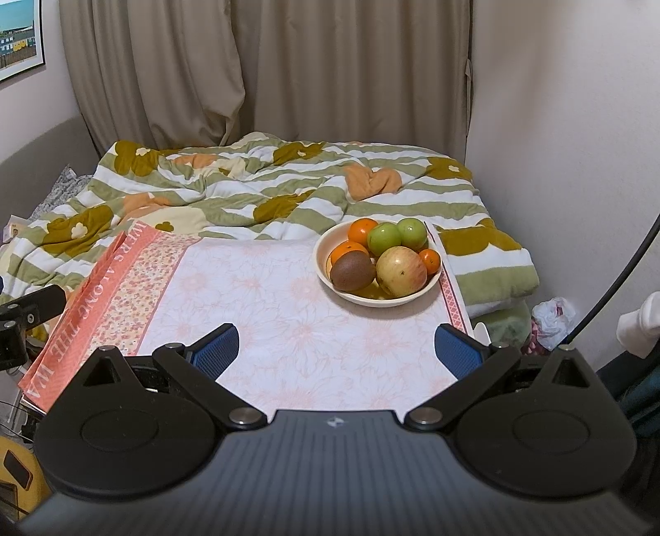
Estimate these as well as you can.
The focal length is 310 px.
[request] depth of the white plastic bag at pixel (555, 315)
[A] 1033 millimeters
[B] 328 millimeters
[C] 481 millimeters
[D] 705 millimeters
[reply] D
[request] The brown kiwi — how wide is it in reality?
[A] 283 millimeters
[B] 130 millimeters
[C] 27 millimeters
[D] 59 millimeters
[reply] D
[request] From the bowl at pixel (335, 235), how far is the brown kiwi at pixel (354, 270)?
[A] 136 millimeters
[B] 79 millimeters
[C] 46 millimeters
[D] 236 millimeters
[reply] A
